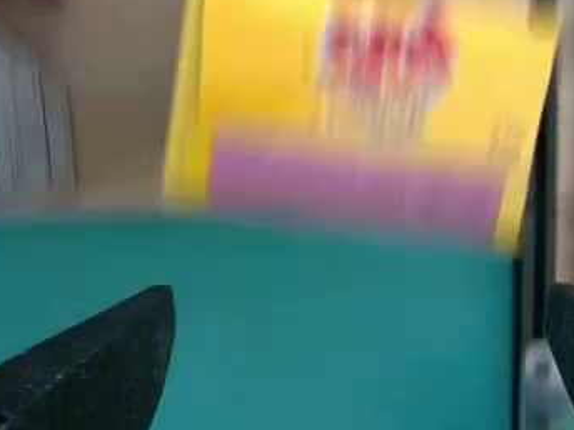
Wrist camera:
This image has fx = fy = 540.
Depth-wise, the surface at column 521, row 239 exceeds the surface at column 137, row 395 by 20 centimeters.
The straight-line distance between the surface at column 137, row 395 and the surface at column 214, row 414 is 19 centimeters.
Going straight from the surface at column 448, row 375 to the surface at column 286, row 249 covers 11 centimeters.
